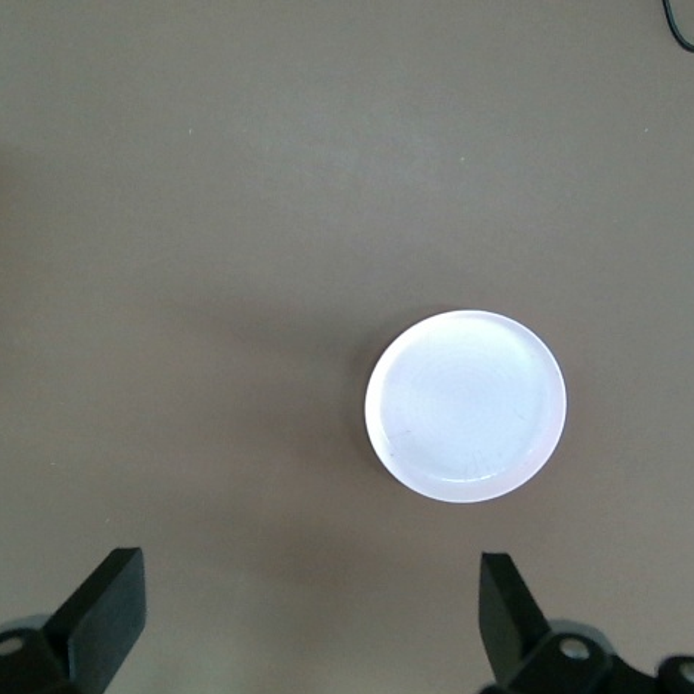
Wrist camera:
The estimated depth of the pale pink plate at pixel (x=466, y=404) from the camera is 54.3 centimeters.
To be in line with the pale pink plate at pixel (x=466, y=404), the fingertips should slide 11.9 centimeters to the right.
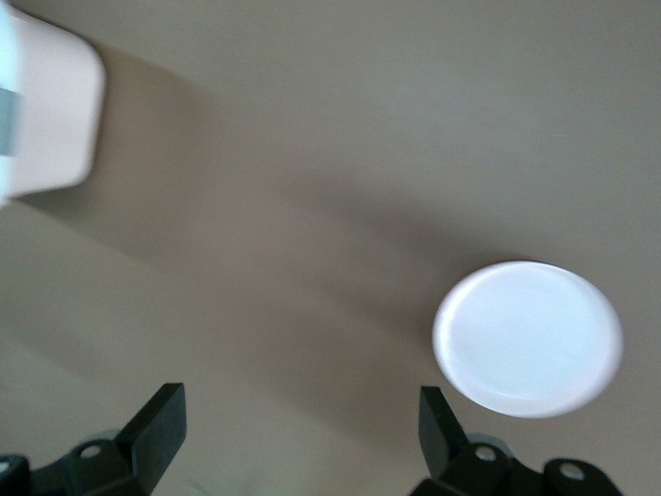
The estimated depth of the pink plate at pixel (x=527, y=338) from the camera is 45.3 centimeters.
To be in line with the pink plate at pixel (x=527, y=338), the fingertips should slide 23.5 centimeters to the right.
